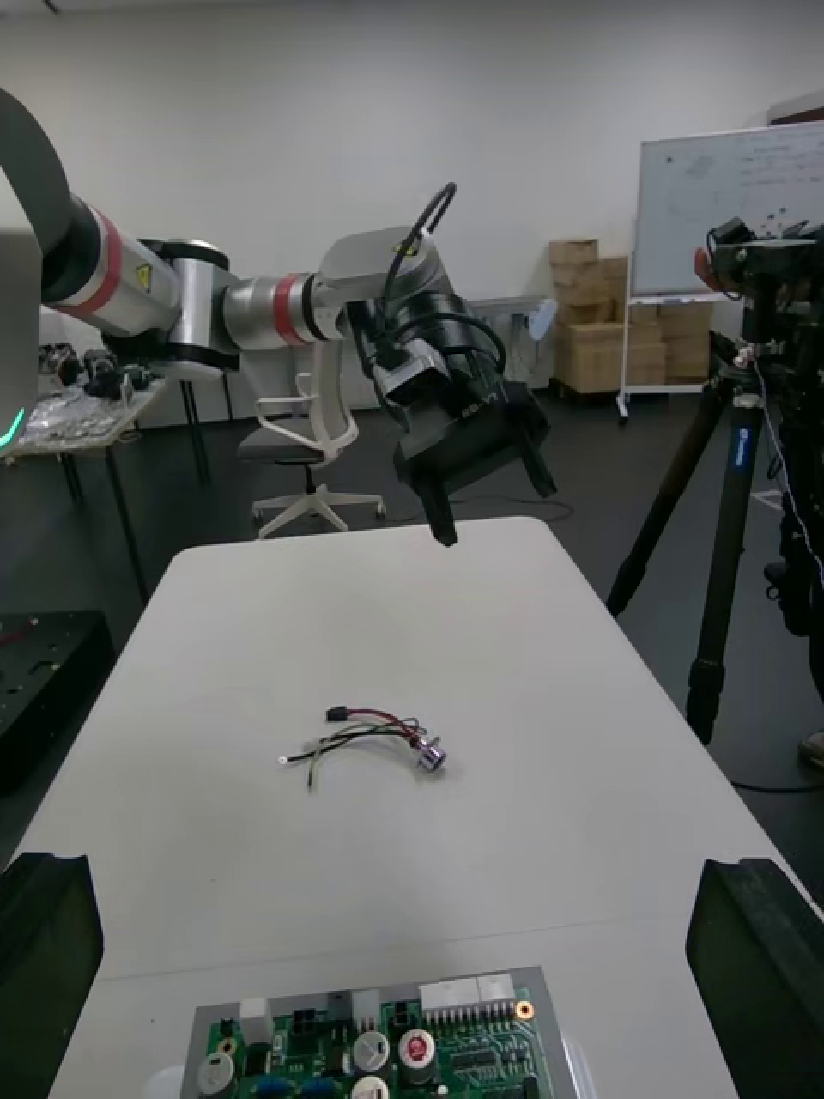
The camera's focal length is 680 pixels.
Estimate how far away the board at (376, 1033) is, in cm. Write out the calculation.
Physical span ≈ 19.1 cm
Edges: (193, 1033), (557, 1033)
Apparent span = 557 - 193 = 364 px
Distance from the camera = focal length × physical span / apparent span = 680 × 19.1 / 364 = 35.7 cm
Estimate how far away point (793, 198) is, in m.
4.00
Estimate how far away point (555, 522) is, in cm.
319.4
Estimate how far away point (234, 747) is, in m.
0.79
